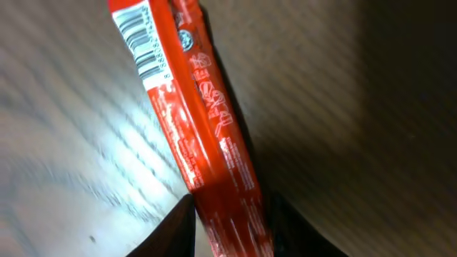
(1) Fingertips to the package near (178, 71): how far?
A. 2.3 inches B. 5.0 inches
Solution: A.
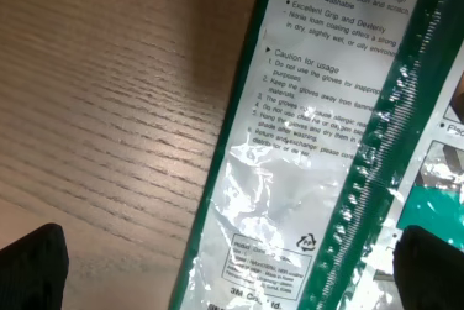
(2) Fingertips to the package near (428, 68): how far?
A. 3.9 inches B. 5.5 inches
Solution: A.
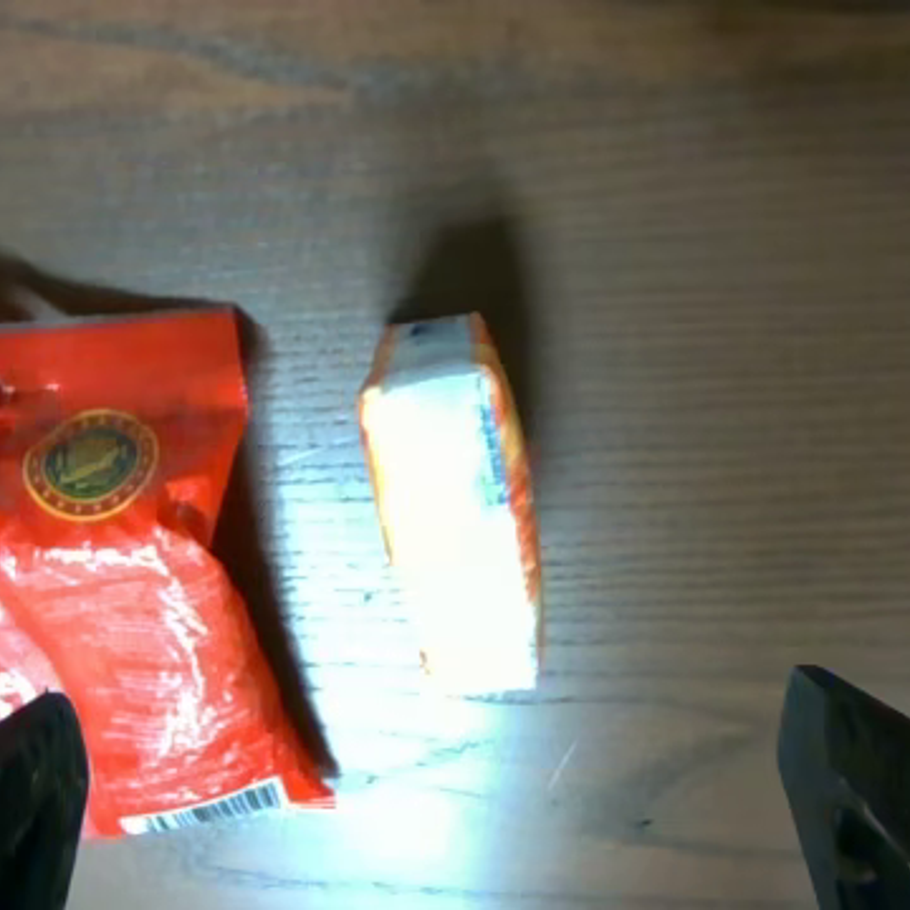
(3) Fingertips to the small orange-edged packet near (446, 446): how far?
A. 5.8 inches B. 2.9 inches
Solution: B.
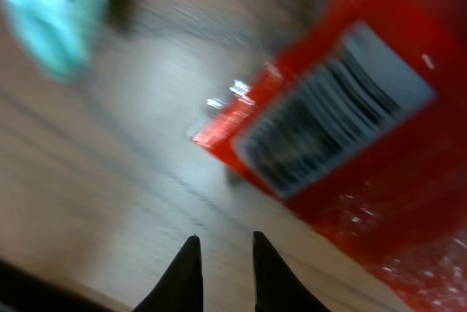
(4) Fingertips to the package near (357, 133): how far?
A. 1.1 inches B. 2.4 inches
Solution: B.
